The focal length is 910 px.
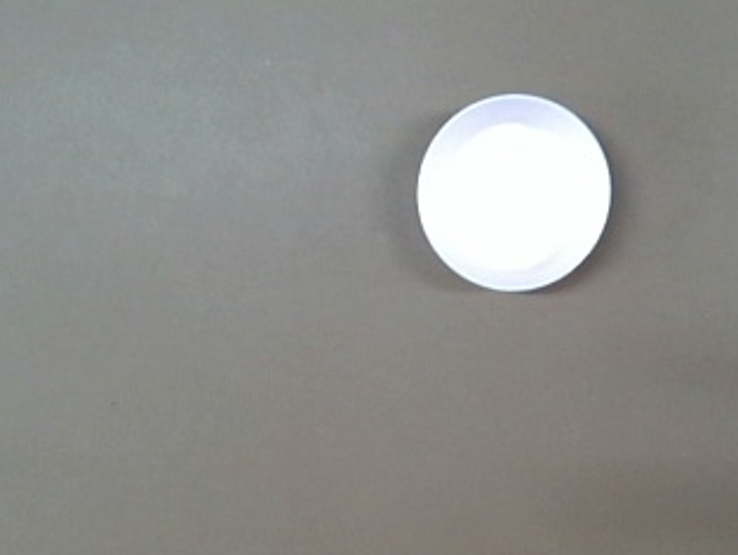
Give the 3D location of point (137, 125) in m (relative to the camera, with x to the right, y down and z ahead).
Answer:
(-0.152, -0.099, 0.647)

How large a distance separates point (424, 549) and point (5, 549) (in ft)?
1.008

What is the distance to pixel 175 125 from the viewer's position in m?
0.643

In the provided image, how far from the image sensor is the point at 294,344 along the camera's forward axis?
639 mm

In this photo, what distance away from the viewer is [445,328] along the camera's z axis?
2.048 feet

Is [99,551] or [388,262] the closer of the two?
[388,262]

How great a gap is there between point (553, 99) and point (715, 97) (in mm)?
106

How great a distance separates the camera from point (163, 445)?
657 millimetres

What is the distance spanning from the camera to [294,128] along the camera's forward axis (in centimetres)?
63.2

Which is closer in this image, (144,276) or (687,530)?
(687,530)

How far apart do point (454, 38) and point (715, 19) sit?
169 mm

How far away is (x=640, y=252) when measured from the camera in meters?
0.603

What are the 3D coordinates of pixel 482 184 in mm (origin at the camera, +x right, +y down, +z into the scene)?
(77, -61, 613)

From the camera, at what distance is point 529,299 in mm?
614

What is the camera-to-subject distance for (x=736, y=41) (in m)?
0.587

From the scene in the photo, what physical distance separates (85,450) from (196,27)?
0.301 metres

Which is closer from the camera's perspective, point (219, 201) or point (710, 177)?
point (710, 177)

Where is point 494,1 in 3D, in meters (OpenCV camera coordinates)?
(0.083, -0.177, 0.609)

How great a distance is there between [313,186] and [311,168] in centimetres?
1.2

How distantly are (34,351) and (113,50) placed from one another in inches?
8.37

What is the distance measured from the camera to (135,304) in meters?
0.654
